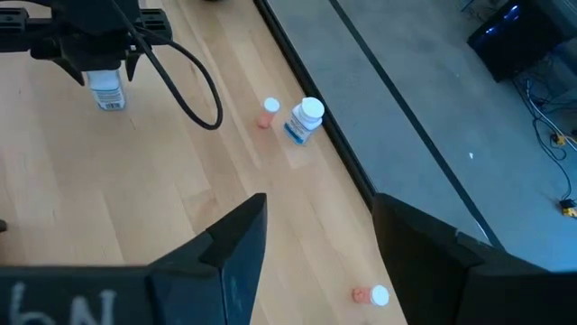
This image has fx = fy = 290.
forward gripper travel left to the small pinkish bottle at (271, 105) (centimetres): 38.5
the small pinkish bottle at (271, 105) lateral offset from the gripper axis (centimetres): left by 4.0
